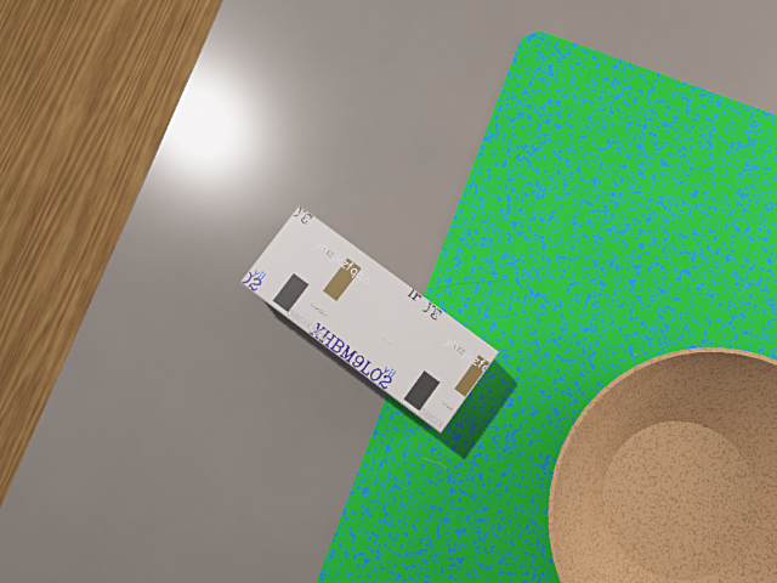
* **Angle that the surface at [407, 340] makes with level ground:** 0 deg
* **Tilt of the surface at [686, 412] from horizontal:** 41 deg
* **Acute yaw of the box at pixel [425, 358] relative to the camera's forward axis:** 52 deg
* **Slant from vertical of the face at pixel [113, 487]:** 90 deg
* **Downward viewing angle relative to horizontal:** 84 deg
